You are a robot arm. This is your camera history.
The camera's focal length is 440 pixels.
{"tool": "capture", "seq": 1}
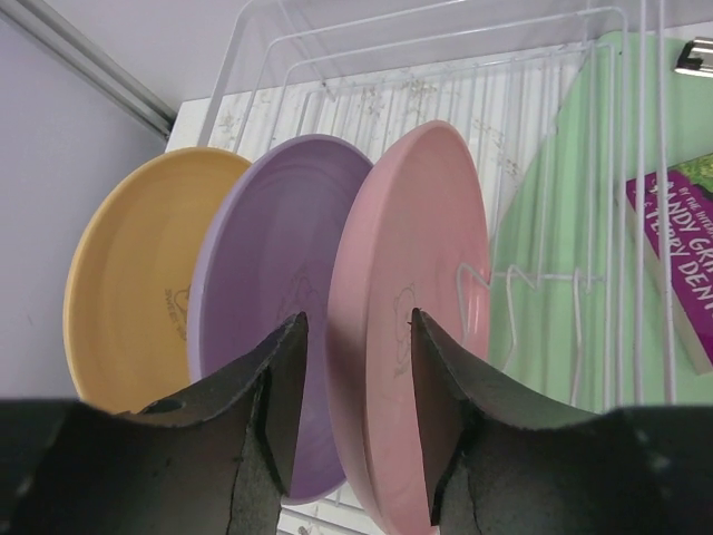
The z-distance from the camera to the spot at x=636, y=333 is 10.9 inches.
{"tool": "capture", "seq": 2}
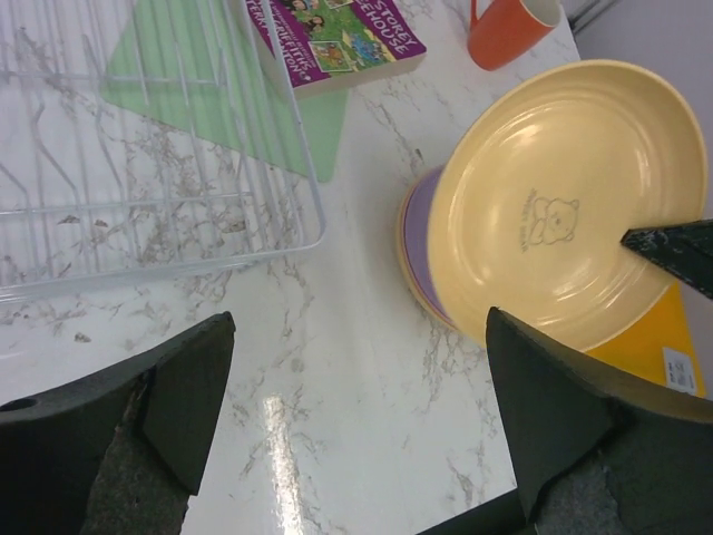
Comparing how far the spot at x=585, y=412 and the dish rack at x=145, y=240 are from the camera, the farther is the dish rack at x=145, y=240.
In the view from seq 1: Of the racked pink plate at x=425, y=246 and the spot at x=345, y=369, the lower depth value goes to the spot at x=345, y=369.
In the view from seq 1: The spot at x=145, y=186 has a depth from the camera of 9.2 inches.
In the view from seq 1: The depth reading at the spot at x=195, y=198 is 10.7 inches.
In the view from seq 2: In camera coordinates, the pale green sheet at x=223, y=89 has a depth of 16.5 inches.
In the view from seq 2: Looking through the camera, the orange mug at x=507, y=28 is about 21.5 inches away.
